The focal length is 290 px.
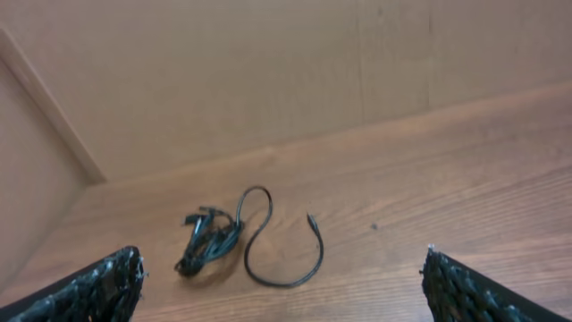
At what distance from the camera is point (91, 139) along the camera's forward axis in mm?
683

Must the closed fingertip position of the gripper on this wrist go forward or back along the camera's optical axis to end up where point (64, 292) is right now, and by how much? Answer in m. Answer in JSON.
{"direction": "back", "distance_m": 0.031}

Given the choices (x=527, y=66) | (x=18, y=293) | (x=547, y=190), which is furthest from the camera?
(x=527, y=66)

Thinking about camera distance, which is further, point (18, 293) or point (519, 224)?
point (18, 293)

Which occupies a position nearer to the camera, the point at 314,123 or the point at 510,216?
the point at 510,216

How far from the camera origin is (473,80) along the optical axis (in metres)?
0.64

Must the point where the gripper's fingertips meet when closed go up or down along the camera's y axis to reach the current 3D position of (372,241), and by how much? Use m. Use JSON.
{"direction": "down", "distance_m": 0.081}

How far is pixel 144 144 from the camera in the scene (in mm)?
694

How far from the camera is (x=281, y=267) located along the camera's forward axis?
0.42m

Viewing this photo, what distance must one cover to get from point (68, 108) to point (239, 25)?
1.396ft

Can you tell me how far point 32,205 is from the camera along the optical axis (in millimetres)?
615

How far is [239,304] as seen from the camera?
0.38 metres

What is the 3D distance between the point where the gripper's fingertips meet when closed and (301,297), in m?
0.31

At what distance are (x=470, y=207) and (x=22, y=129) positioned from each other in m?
0.88

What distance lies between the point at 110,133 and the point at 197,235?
0.38 m

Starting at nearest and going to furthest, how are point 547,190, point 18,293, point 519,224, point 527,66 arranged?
point 519,224
point 547,190
point 18,293
point 527,66

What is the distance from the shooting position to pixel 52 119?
0.65m

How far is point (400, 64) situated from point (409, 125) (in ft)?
0.43

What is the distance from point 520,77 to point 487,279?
0.77 meters

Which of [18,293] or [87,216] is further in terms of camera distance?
[87,216]

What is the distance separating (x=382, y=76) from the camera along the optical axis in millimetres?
628

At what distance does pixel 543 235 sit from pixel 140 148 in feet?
2.52

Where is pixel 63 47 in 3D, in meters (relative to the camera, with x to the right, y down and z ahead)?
(-0.443, -0.225, 0.570)

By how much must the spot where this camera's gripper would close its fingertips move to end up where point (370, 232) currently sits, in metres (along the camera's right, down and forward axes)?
(0.125, 0.071, 0.335)

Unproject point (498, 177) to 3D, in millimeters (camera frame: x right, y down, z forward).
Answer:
(336, 26, 458)

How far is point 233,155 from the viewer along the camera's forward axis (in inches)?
27.71

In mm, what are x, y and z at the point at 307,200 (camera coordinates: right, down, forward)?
(36, 70, 517)
